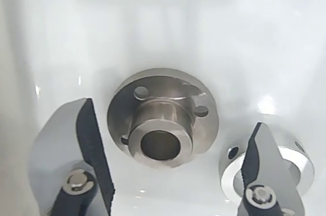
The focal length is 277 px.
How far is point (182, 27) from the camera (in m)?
0.117
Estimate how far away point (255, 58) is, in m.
0.125
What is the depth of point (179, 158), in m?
0.130
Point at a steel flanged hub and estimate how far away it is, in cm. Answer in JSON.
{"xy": [163, 125], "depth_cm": 11.8}
